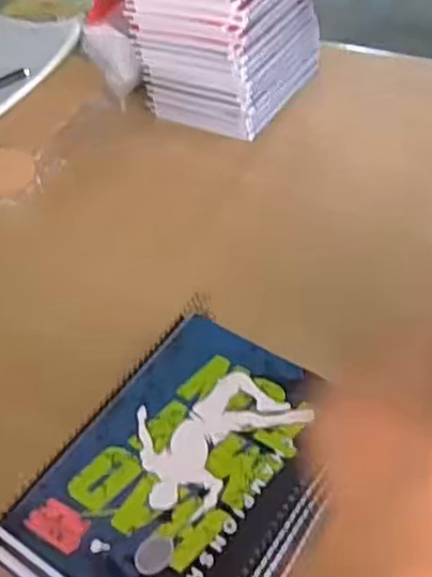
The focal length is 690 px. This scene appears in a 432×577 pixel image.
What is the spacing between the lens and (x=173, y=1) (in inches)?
33.35

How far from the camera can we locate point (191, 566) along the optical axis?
1.392 feet

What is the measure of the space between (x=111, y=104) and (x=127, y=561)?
723 millimetres

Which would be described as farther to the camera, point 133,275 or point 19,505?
point 133,275

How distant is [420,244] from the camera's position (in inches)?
31.74

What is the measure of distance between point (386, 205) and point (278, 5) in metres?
0.29

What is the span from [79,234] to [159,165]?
0.16 meters

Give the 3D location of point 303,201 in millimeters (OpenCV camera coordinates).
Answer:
(109, -109, 859)

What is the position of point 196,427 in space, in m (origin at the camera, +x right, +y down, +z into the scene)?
(-0.013, 0.095, 0.490)

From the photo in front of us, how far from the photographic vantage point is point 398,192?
0.84 meters

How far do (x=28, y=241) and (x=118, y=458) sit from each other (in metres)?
0.39

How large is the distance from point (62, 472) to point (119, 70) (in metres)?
0.68

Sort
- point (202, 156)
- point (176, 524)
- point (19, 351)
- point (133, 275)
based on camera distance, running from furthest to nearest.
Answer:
point (202, 156) → point (133, 275) → point (19, 351) → point (176, 524)

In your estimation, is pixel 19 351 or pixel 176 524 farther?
pixel 19 351

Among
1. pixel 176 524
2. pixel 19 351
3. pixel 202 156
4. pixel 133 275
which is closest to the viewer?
pixel 176 524

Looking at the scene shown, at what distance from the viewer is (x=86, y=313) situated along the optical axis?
766 millimetres

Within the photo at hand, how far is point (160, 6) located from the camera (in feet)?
2.81

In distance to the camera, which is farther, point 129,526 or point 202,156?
point 202,156

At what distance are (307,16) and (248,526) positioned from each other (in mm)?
763

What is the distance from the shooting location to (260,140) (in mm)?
919

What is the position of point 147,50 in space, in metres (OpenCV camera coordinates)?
(-0.094, -0.323, 0.919)

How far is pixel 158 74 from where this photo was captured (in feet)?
3.07

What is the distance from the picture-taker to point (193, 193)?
2.901 feet
